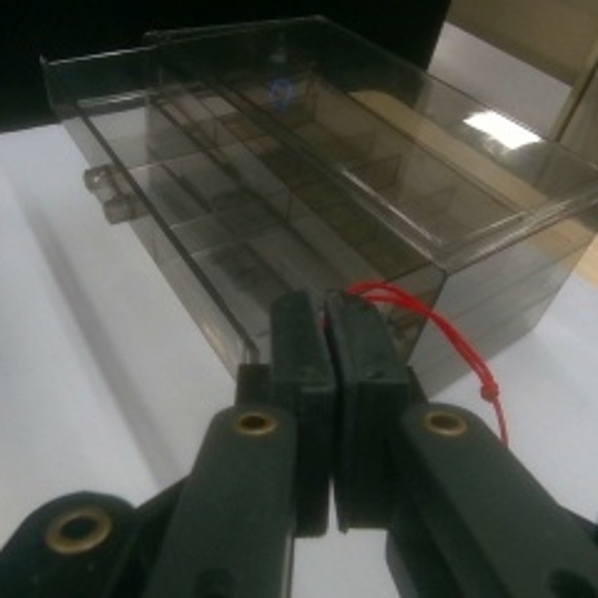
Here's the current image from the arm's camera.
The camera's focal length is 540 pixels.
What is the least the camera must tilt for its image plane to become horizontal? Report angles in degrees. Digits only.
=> 45
